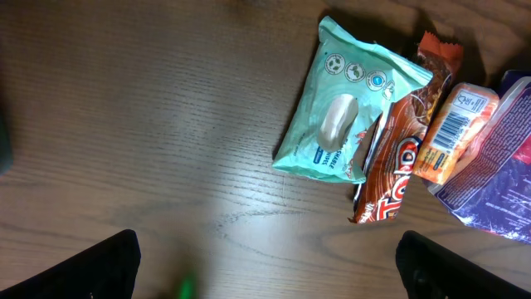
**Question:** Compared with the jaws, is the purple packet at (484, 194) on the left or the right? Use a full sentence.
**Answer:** To grasp the purple packet at (484, 194), the jaws have to slide right.

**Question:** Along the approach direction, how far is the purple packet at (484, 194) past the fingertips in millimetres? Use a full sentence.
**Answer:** The forward distance from the fingertips along the gripper's pointing direction to the purple packet at (484, 194) is 101 mm.

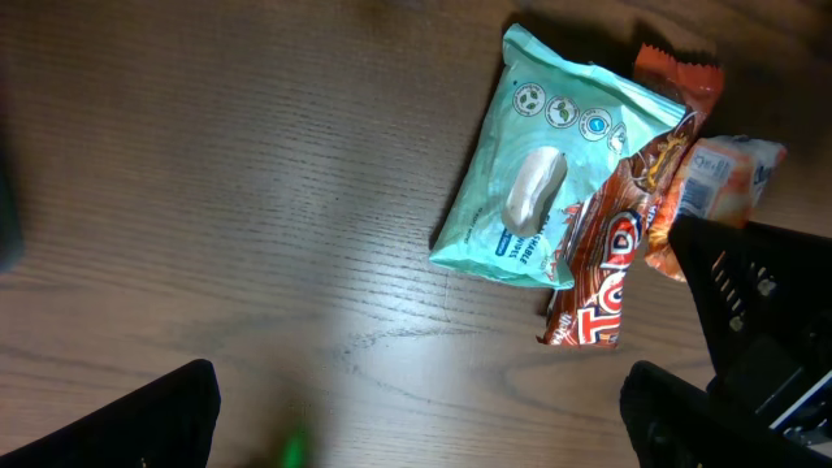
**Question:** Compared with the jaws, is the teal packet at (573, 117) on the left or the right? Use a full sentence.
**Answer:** To grasp the teal packet at (573, 117), the jaws have to slide right.

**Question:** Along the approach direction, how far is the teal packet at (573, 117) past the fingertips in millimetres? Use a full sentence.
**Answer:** The forward distance from the fingertips along the gripper's pointing direction to the teal packet at (573, 117) is 112 mm.

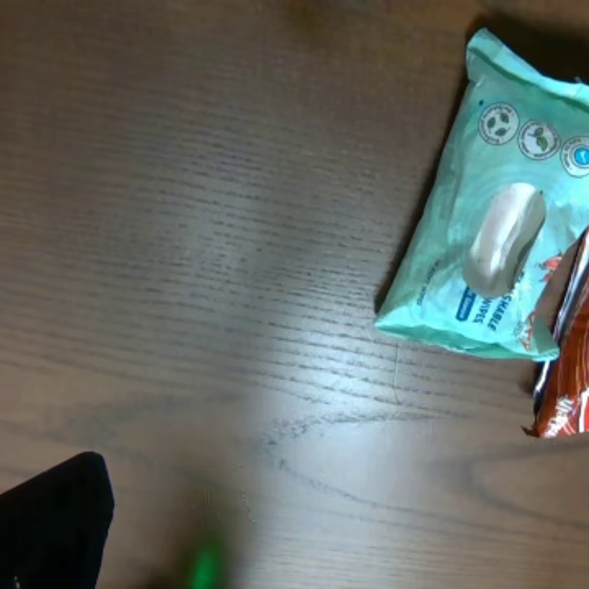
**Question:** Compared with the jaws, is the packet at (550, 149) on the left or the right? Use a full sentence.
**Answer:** To grasp the packet at (550, 149), the jaws have to slide right.

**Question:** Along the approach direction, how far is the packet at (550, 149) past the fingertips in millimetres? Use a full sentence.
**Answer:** The forward distance from the fingertips along the gripper's pointing direction to the packet at (550, 149) is 111 mm.

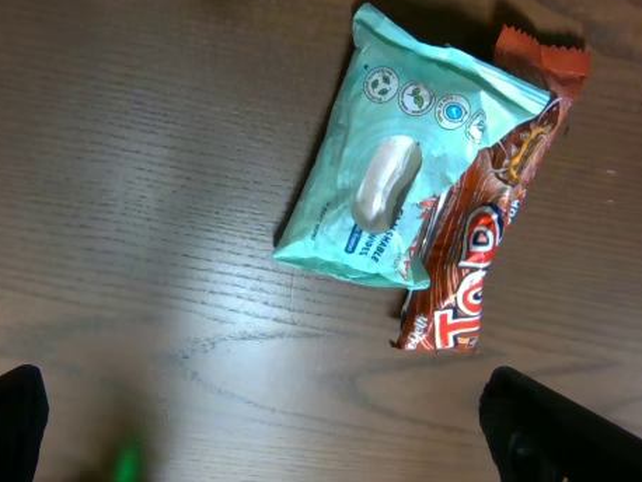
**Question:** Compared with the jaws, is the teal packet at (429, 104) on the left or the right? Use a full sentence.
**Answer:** To grasp the teal packet at (429, 104), the jaws have to slide right.

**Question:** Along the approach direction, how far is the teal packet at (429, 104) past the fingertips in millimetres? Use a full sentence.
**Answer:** The forward distance from the fingertips along the gripper's pointing direction to the teal packet at (429, 104) is 112 mm.

